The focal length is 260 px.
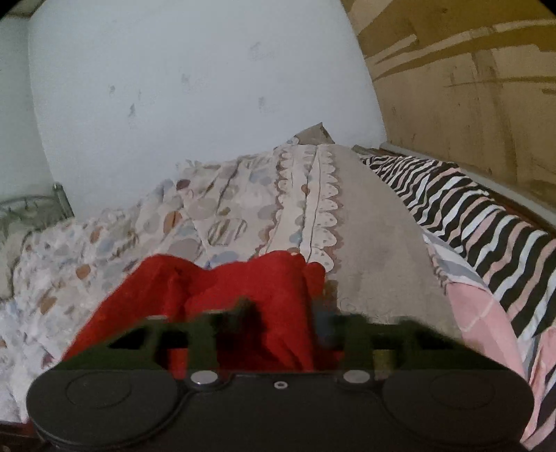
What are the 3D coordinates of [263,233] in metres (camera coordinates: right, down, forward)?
(-0.029, -0.010, 0.424)

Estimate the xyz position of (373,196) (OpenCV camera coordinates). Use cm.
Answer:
(15.6, -7.1, 41.6)

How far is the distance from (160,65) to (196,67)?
23.9 cm

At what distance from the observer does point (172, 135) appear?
1315mm

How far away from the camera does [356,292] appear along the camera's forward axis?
0.759 ft

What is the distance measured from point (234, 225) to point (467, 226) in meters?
0.386

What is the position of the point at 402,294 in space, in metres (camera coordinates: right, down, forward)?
(0.111, 0.051, 0.216)

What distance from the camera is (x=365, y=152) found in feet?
3.656

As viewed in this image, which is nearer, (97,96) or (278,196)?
(278,196)

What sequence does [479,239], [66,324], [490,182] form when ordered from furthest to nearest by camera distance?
1. [490,182]
2. [66,324]
3. [479,239]

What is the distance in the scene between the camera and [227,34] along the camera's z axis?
3.492 feet

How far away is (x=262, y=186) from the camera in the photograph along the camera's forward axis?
0.543 m

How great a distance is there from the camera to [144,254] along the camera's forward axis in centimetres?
48.7

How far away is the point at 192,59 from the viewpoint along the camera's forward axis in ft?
3.700

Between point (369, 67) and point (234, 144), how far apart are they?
33.00 inches

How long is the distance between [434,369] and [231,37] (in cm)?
155.0

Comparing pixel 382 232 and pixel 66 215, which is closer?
pixel 382 232

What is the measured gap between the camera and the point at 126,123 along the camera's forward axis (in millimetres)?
1277

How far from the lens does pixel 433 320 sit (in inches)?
6.82

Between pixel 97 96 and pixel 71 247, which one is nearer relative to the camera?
pixel 71 247

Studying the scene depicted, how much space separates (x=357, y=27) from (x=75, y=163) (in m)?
1.987

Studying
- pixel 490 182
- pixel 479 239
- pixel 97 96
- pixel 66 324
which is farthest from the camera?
pixel 97 96

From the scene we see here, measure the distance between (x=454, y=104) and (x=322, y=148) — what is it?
433 mm
